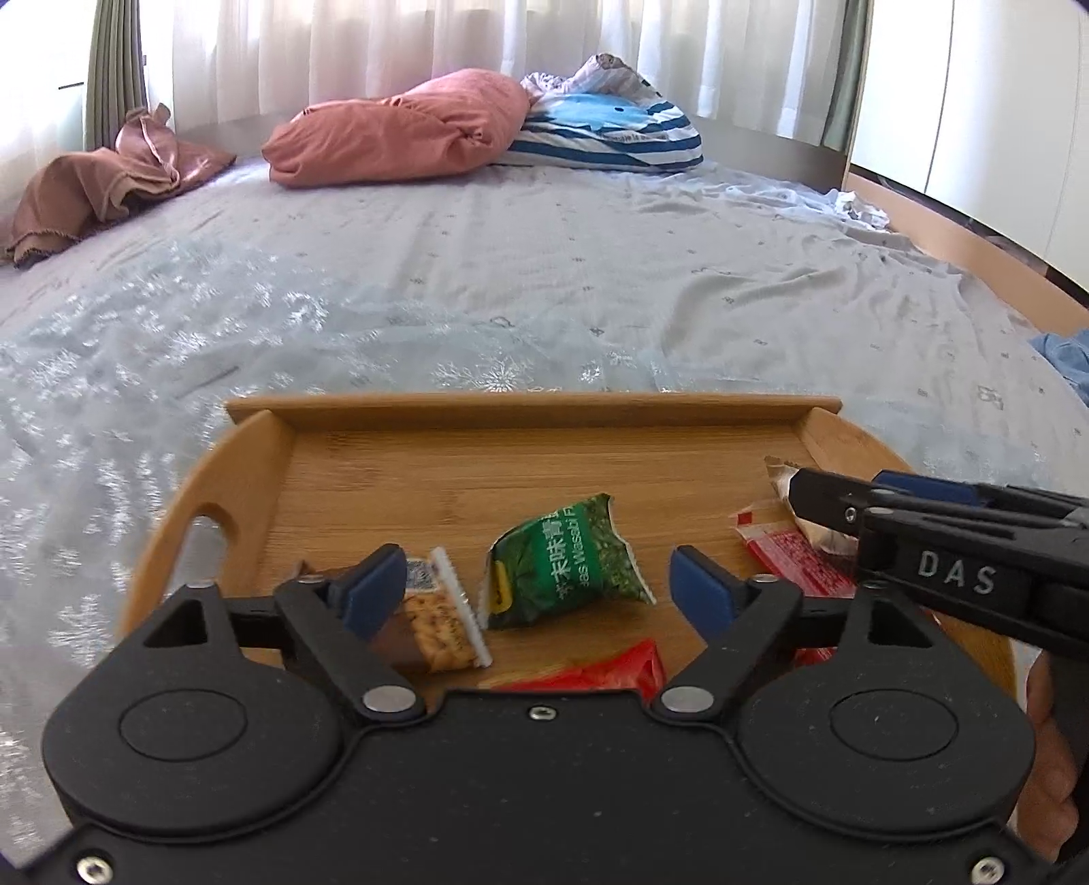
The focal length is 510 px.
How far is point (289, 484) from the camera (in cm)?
22.9
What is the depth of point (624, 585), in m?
0.18
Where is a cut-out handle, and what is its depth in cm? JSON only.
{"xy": [203, 537], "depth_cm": 18.9}
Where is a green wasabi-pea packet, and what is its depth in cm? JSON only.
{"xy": [564, 565], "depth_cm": 18.0}
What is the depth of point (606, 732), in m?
0.05
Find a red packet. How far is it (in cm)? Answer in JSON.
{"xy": [599, 670], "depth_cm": 14.3}
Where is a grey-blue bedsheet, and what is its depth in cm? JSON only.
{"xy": [476, 271], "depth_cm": 47.5}
